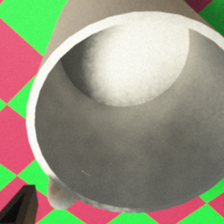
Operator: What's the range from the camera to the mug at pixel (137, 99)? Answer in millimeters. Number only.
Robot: 245
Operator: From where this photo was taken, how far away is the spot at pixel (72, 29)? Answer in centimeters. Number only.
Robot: 12.8
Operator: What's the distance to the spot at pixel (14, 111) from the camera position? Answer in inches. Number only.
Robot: 9.8
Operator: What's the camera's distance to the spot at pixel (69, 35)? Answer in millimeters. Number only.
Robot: 123
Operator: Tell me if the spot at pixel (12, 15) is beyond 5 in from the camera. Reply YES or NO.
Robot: YES
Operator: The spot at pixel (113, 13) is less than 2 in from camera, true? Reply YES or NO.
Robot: NO
